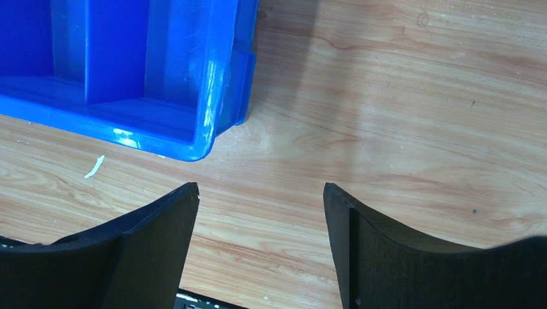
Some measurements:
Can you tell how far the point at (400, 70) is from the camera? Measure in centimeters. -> 19 centimeters
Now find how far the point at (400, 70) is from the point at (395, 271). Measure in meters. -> 0.16 meters
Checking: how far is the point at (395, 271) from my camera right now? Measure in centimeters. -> 6 centimeters
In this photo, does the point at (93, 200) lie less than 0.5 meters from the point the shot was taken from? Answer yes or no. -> yes
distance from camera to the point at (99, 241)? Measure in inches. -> 3 inches
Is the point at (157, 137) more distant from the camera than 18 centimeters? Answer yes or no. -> no
